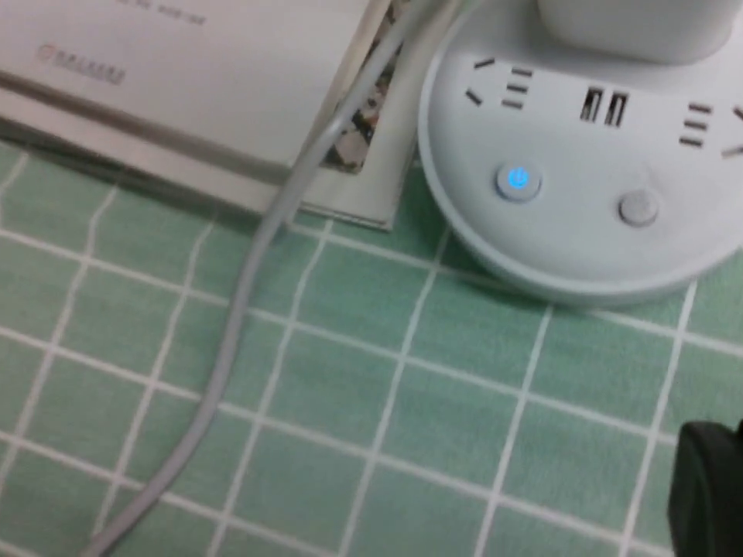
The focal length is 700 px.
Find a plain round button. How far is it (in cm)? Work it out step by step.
Position in the image: (517, 179)
Opposite edges: (496, 182), (541, 182)
Size in the image = 541 - 496 = 45 px
Real size ≈ 1.6 cm
Depth = focal length * real size / size in the image = 700 * 1.6 / 45 = 24.9 cm
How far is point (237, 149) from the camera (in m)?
0.25
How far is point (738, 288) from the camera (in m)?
0.26
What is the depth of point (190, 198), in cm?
29.2
